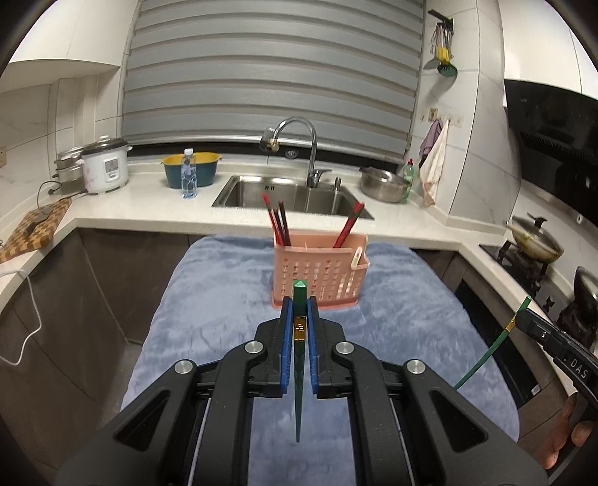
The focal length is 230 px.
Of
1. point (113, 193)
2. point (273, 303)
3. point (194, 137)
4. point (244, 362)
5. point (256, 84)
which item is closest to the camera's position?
point (244, 362)

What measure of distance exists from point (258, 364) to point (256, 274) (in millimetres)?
477

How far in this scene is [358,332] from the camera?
1.334 feet

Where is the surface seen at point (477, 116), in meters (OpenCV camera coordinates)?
(0.752, -0.534, 0.638)

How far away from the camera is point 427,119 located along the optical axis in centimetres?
96.2

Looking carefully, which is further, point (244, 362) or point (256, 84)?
point (256, 84)

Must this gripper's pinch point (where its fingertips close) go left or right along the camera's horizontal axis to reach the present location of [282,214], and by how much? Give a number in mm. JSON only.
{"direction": "left", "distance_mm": 26}

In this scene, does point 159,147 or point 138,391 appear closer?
point 138,391

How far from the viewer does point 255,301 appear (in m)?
0.458

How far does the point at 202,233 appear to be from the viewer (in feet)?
2.098

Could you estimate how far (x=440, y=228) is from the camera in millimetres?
859

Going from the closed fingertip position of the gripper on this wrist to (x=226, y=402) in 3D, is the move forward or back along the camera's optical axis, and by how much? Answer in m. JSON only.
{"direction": "back", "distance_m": 0.083}

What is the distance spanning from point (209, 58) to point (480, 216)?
1593mm

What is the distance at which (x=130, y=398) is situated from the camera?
21.6 cm

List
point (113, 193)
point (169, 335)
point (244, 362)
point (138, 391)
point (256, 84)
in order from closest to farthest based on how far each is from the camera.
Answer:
point (244, 362) → point (138, 391) → point (169, 335) → point (113, 193) → point (256, 84)

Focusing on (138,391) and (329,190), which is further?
(329,190)

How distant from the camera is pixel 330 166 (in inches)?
48.02

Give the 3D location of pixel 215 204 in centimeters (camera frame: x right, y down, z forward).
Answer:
(-28.8, -13.0, 74.4)

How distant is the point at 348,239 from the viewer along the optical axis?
46.3 centimetres

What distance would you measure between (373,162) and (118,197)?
1320 millimetres

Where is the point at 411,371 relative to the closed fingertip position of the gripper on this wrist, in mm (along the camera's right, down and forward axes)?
(36, 6, -72)

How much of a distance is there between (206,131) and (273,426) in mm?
1233

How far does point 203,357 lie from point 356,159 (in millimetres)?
1221

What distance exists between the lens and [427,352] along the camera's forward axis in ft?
1.197

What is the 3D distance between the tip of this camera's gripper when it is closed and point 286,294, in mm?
316

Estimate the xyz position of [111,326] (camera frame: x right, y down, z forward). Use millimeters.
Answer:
(-927, 412, 798)

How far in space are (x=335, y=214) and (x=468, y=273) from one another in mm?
685
